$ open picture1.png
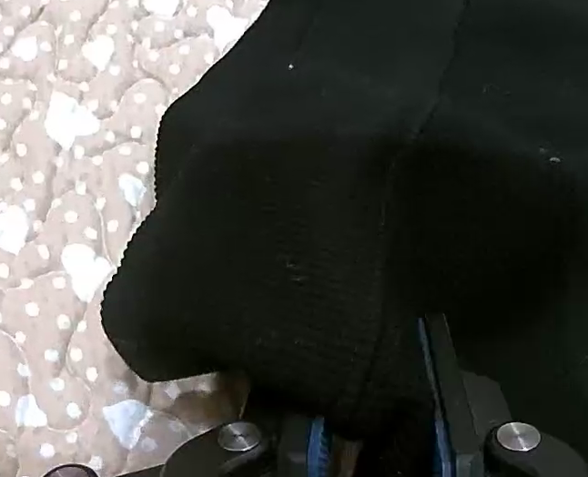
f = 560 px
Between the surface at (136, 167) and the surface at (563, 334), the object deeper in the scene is the surface at (136, 167).
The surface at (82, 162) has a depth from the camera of 156 mm.
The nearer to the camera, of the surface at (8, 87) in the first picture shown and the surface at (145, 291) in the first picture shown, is the surface at (145, 291) in the first picture shown.
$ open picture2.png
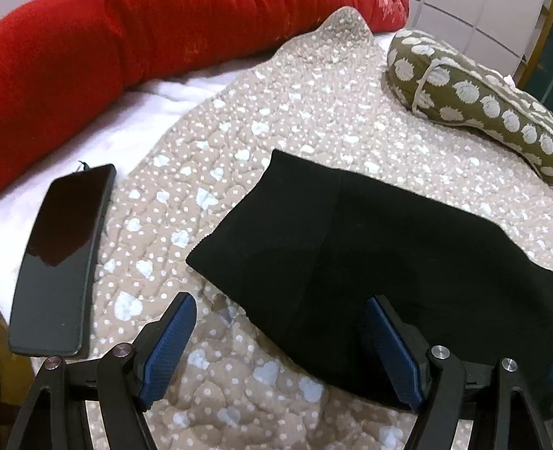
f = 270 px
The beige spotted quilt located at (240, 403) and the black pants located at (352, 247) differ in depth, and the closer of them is the beige spotted quilt.
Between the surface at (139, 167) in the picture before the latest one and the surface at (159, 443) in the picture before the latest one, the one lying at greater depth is the surface at (139, 167) in the picture before the latest one.
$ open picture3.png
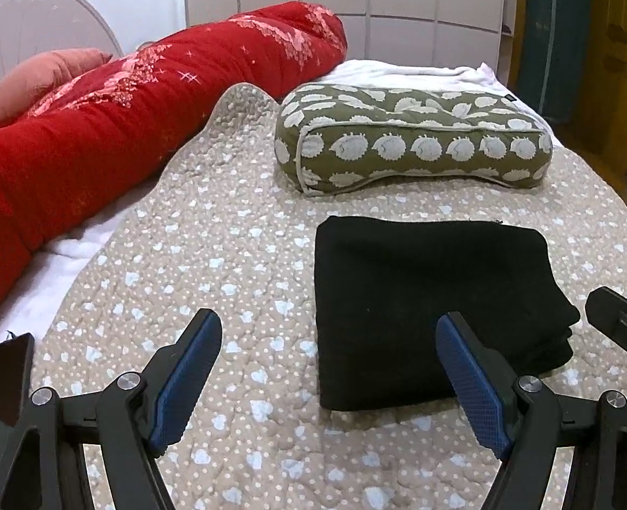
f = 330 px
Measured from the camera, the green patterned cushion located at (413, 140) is 395 mm away.
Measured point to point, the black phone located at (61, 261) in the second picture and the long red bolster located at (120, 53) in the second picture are 220 mm apart.
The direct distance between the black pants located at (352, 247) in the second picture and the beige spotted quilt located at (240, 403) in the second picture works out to 108 mm.
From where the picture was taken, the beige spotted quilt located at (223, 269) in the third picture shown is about 339 mm away.
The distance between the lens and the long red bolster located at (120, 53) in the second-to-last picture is 204 mm.
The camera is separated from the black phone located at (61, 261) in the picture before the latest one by 137 mm.
